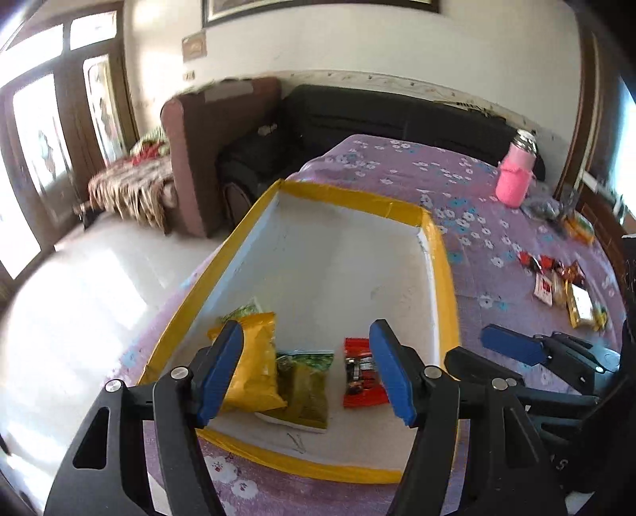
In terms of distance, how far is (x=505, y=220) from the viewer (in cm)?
36.3

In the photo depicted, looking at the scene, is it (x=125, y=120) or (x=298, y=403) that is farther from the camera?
(x=125, y=120)

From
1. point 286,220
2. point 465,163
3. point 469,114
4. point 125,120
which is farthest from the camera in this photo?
point 125,120

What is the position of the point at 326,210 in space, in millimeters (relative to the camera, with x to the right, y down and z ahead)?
(29, -71, 342)

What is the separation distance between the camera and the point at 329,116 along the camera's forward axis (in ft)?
4.633

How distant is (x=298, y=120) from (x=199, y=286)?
5.305ft

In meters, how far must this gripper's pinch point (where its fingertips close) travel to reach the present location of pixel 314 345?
0.087

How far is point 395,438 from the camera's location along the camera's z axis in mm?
145

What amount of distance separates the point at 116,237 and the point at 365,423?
2.143 metres

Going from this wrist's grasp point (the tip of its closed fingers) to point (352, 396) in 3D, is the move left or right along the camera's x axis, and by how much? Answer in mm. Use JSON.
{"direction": "right", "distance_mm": 36}

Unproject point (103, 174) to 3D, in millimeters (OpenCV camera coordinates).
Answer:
(-1970, -834, 1669)

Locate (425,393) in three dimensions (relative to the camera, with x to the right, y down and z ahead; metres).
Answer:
(0.040, 0.044, 0.066)

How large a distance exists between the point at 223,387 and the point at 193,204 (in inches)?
55.78

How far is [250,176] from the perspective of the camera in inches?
49.03

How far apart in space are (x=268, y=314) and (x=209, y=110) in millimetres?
1283

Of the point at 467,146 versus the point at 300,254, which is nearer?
the point at 300,254

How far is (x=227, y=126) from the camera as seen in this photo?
1.213 m

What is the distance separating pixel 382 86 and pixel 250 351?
5.966 feet

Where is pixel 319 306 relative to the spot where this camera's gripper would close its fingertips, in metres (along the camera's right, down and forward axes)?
(0.013, 0.010, 0.108)

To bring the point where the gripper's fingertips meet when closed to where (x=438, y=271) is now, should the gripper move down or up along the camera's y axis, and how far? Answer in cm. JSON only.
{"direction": "up", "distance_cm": 2.2}

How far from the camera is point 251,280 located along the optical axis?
0.845ft

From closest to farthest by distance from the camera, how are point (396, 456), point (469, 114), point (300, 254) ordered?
point (396, 456)
point (300, 254)
point (469, 114)

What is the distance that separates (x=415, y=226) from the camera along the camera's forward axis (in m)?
0.320

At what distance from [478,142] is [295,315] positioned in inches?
63.90

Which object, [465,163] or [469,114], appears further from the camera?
[469,114]

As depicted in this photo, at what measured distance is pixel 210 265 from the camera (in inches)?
8.61

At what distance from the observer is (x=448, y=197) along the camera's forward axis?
0.386 meters
